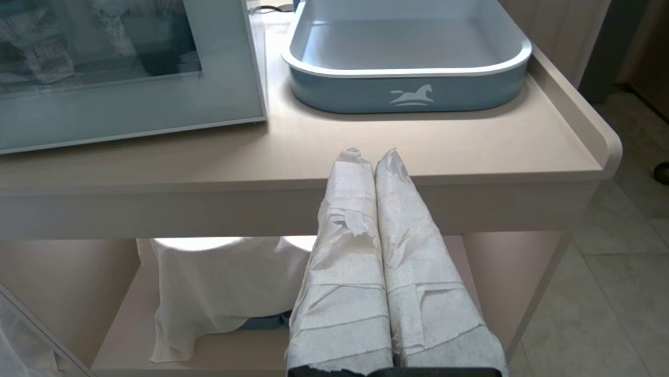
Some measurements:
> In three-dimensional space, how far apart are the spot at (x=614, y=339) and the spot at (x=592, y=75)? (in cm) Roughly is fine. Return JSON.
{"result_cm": 146}
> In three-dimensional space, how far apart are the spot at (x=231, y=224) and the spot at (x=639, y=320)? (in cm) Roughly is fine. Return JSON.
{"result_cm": 136}
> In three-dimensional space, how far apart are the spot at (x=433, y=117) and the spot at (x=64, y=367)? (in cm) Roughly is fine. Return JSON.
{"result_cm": 85}
